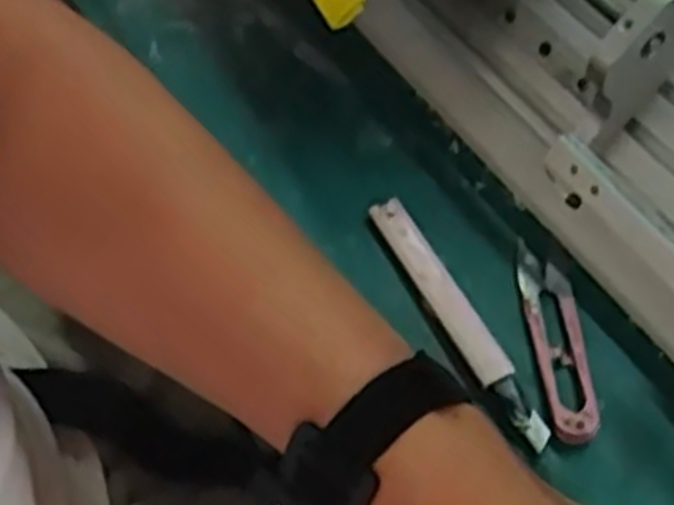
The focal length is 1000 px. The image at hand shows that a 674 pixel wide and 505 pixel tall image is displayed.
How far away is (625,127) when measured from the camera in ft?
1.357

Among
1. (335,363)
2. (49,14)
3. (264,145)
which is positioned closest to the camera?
(335,363)

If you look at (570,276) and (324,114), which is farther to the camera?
(324,114)

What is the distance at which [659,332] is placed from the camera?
1.367 feet

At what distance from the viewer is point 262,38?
534 millimetres

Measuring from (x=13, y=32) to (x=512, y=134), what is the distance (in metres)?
0.218

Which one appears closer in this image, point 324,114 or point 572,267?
point 572,267

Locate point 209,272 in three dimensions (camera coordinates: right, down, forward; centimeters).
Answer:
(-4.5, 0.7, 35.1)

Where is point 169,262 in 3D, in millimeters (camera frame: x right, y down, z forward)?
(-58, 4, 350)

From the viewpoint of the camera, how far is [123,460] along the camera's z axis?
1.816 feet

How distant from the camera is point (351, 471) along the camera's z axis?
0.335 m

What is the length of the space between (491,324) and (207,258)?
0.137 m

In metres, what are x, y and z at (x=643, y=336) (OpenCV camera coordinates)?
(0.132, 0.036, 0.426)

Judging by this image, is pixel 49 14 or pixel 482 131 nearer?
pixel 49 14

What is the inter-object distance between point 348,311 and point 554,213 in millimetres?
134

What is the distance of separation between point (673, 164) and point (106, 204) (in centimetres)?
22.4

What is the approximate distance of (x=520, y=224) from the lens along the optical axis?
46.5 cm

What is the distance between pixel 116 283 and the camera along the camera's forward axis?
1.180 ft

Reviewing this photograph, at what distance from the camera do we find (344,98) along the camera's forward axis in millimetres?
506

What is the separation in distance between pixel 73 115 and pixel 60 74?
20 mm

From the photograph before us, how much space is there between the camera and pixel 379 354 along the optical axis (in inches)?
13.97

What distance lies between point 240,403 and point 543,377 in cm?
13.2

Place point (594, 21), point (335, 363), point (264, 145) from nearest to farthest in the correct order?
point (335, 363) < point (594, 21) < point (264, 145)
